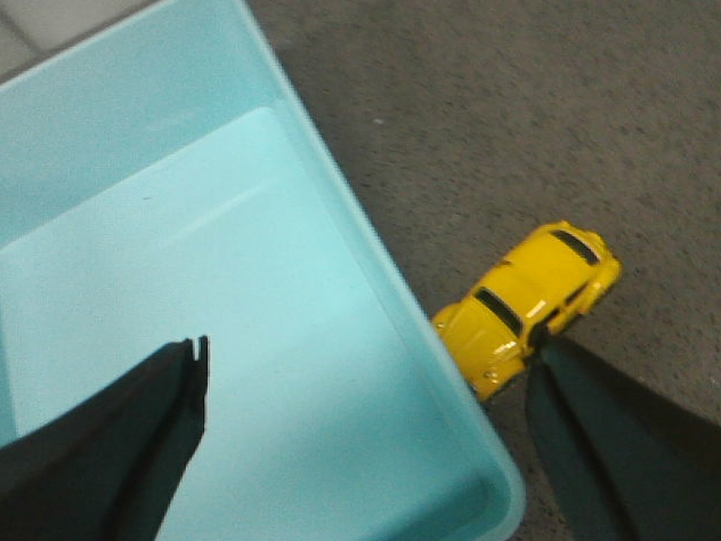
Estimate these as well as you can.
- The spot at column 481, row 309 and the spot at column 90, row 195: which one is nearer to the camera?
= spot at column 481, row 309
